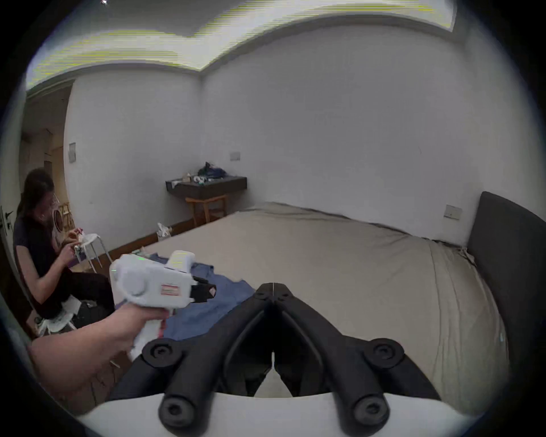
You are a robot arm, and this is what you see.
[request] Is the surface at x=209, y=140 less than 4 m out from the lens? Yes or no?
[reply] Yes.
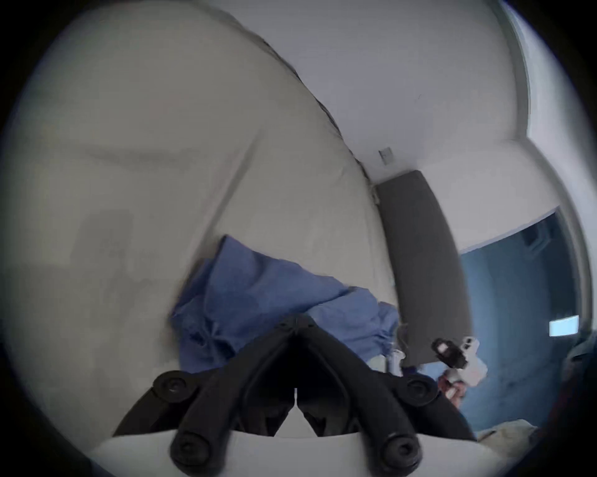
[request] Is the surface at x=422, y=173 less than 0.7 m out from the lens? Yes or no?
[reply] No.
